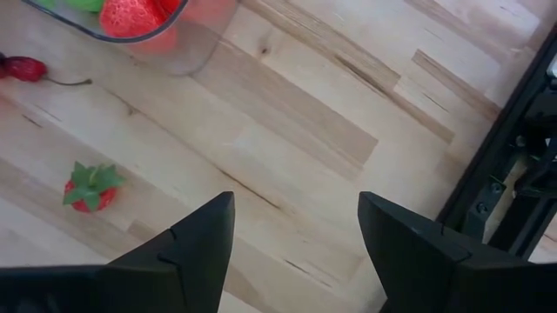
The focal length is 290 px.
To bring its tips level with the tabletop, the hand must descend 0.131 metres.
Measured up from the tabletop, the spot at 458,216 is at 0.018 metres.
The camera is 0.239 metres above the tabletop.
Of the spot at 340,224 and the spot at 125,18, the spot at 125,18 is higher.
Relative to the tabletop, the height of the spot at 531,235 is 0.017 metres.
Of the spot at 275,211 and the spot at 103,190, the spot at 103,190 is higher.
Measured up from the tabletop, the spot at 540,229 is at 0.017 metres.
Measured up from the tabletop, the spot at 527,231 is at 0.017 metres.
